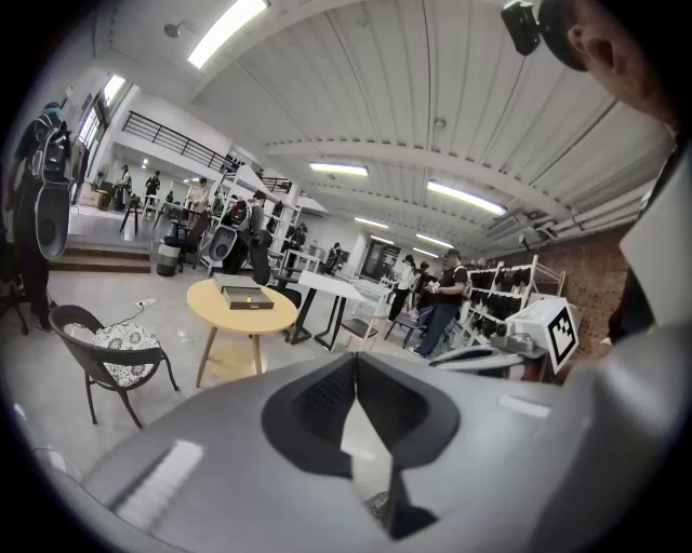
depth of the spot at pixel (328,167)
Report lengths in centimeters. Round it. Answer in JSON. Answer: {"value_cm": 262}
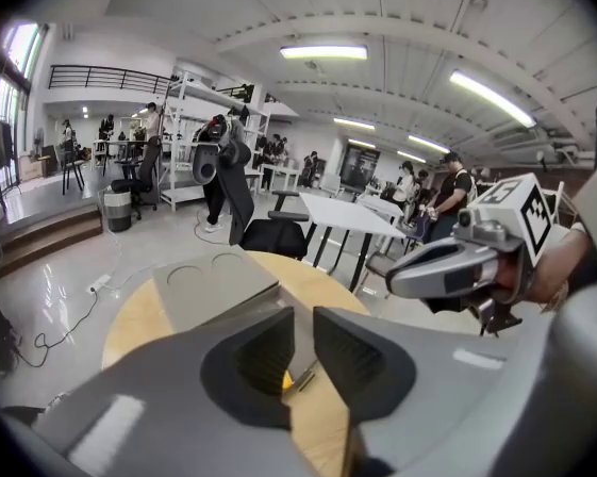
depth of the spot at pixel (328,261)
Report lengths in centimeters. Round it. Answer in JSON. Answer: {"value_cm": 195}
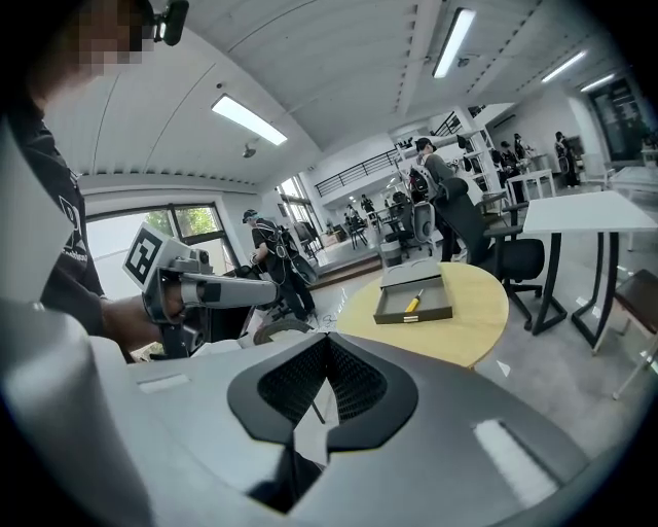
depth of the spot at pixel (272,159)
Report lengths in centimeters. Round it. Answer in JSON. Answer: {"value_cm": 277}
